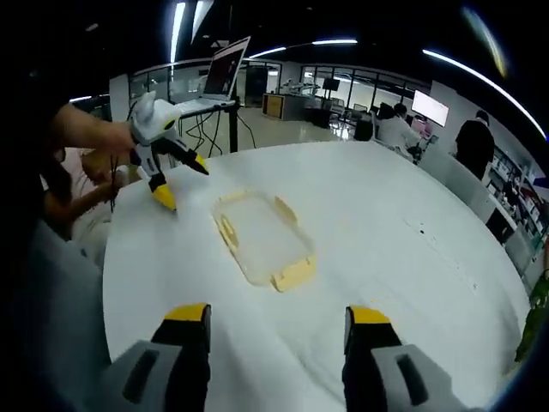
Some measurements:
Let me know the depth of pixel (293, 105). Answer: That's 3.972 metres.
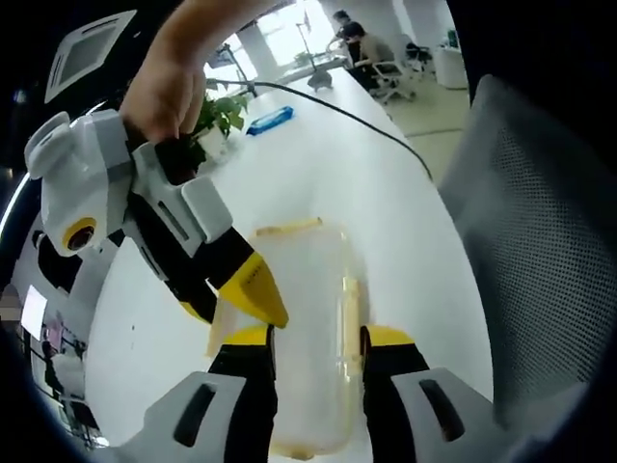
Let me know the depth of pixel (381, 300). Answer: That's 0.180 metres.
